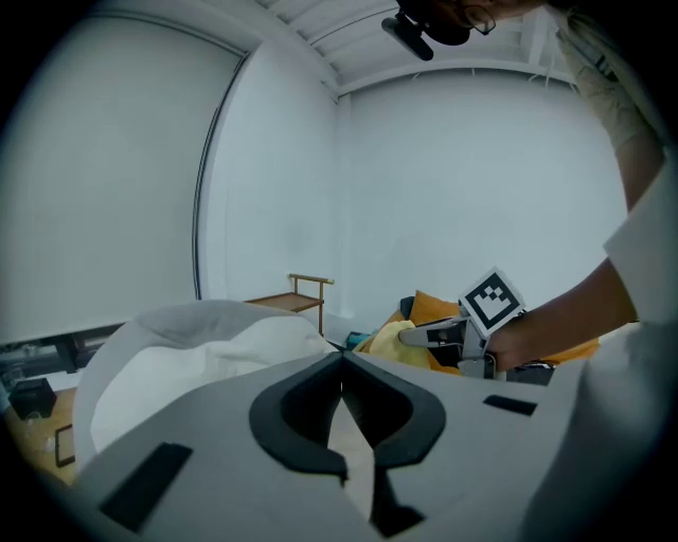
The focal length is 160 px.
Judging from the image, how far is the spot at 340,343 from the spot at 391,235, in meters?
The spot at 340,343 and the spot at 391,235 sit about 1.13 m from each other.
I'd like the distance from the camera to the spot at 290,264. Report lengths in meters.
As far as I can tell, the spot at 290,264 is 1.13 m from the camera.
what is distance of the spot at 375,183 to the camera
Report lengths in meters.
The estimated depth of the spot at 375,183 from the camera is 1.30 m.
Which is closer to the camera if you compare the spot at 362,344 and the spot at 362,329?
Checking the spot at 362,344 against the spot at 362,329, the one with less depth is the spot at 362,344.
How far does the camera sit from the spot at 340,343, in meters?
The camera is separated from the spot at 340,343 by 1.51 m.
